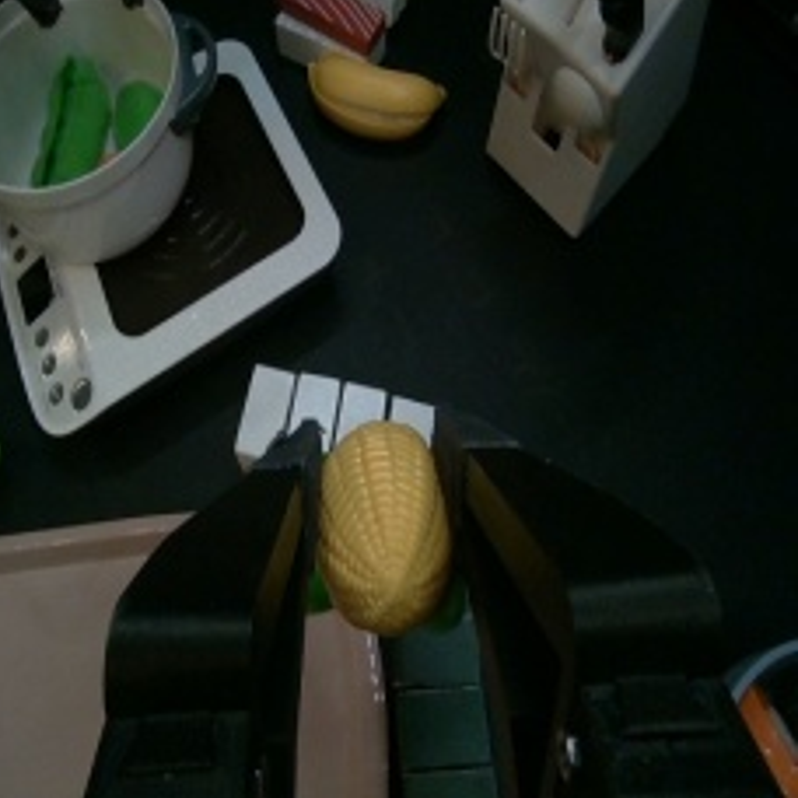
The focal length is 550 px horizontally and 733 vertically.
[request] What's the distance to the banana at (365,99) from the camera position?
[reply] Roughly 338mm.
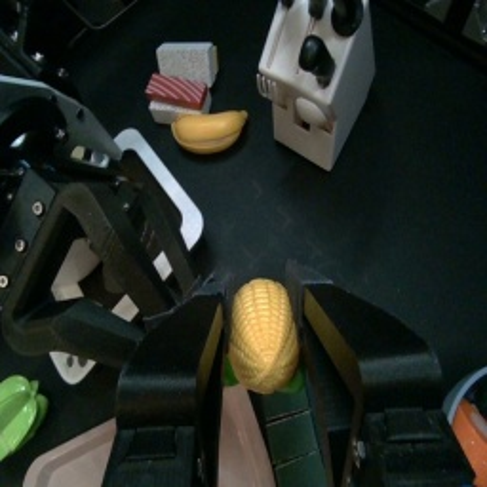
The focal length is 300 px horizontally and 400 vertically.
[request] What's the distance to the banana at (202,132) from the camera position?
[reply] Roughly 335mm.
